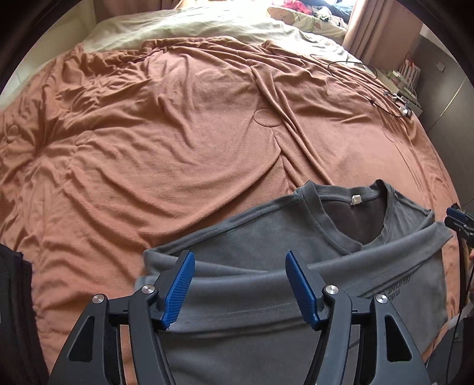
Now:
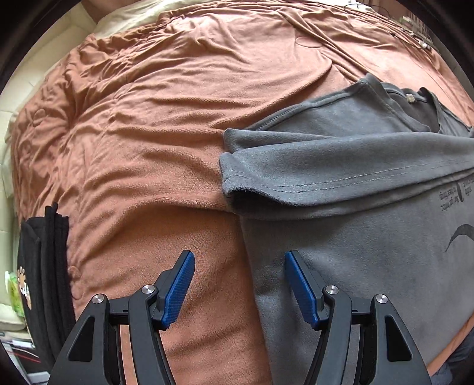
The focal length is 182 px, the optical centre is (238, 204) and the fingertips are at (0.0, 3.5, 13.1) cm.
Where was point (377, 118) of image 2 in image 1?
[298, 239]
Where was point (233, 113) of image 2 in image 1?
[158, 224]
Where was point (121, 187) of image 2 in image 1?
[72, 264]
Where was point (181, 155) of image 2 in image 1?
[114, 255]
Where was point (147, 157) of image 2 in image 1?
[91, 243]
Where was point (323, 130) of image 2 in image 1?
[231, 258]
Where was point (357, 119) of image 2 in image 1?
[274, 242]
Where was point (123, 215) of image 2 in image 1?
[74, 293]
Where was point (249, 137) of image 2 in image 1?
[161, 263]
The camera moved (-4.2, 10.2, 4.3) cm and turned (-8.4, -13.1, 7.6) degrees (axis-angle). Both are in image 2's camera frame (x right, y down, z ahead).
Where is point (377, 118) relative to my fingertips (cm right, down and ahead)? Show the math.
Same point in image 1: (298, 239)
Lens distortion: too large to triangulate
Depth by eye ~ 14.4 cm
Right of the camera ~ 15.8 cm
Down from the camera ~ -9.9 cm
From the fingertips = (right, down, depth) - fingertips = (15.8, -9.9, 14.4) - (0.0, 3.5, 13.1) = (15.8, -13.4, 1.3) cm
Is that point where the fingertips would close? no
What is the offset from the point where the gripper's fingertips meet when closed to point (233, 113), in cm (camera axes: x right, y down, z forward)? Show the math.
Same point in image 1: (158, 224)
Lens distortion: too large to triangulate
Depth by eye ~ 18.4 cm
Right of the camera ~ -0.5 cm
Down from the camera ~ -10.1 cm
From the fingertips = (right, down, depth) - fingertips = (-0.5, -10.1, 18.4) - (0.0, 3.5, 13.1) = (-0.5, -13.6, 5.3) cm
Is that point where the fingertips would close? no
